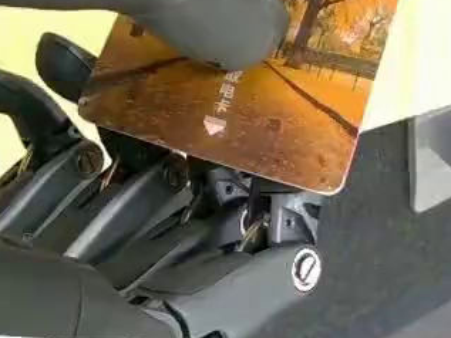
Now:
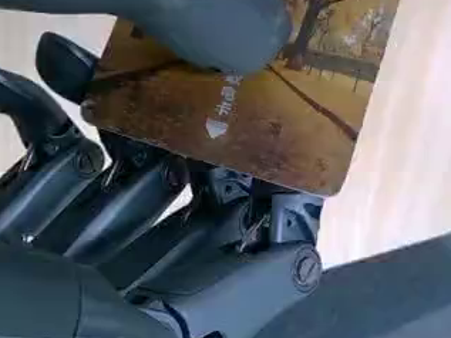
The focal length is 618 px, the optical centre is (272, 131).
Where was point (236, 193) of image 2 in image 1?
moved
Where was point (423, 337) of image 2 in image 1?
out of view
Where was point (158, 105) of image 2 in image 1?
moved
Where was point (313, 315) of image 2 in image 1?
[358, 293]
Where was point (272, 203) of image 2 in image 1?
moved
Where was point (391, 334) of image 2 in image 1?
out of view
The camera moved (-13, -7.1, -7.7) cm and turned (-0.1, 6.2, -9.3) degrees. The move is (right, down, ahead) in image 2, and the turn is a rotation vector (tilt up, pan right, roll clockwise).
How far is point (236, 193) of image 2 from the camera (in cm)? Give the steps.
In image 1: it moved, so can't triangulate
Estimated depth ≈ 12.8 cm
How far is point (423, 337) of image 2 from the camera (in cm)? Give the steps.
In image 1: out of view, so can't triangulate
Estimated depth ≈ 203.9 cm
